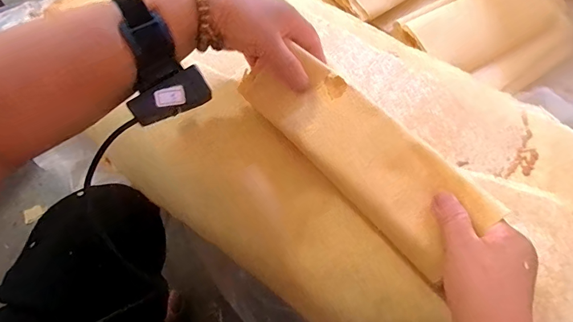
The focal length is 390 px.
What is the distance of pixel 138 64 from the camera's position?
1.094 ft

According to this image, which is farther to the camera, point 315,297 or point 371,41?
point 371,41

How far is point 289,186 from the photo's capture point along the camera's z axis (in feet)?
1.29

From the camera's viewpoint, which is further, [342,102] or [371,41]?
[371,41]

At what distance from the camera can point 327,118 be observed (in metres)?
0.38

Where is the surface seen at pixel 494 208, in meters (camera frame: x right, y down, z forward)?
(0.172, 0.039, 0.322)

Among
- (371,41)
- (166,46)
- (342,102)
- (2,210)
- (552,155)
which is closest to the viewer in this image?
(166,46)

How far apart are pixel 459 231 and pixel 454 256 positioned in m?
0.02

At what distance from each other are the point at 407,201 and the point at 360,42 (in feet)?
0.78

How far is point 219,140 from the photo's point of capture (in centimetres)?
41.6

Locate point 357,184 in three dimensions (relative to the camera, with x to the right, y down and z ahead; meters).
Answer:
(0.067, 0.022, 0.371)

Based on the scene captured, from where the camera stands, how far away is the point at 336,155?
1.233ft

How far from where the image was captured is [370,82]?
47.1 centimetres

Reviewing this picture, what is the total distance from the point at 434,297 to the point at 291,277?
13.6 centimetres

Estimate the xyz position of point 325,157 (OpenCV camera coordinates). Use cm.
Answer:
(3.8, -0.3, 38.0)

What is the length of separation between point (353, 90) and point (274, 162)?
108 millimetres

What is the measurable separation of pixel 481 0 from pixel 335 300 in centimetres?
49.1

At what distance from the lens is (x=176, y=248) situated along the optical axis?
95.6cm

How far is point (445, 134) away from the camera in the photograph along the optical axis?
1.461ft

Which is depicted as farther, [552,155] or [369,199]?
[552,155]

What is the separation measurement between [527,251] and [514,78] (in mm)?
374

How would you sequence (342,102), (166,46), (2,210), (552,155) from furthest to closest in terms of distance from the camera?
(2,210) > (552,155) > (342,102) > (166,46)

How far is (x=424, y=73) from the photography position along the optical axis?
48.4 centimetres
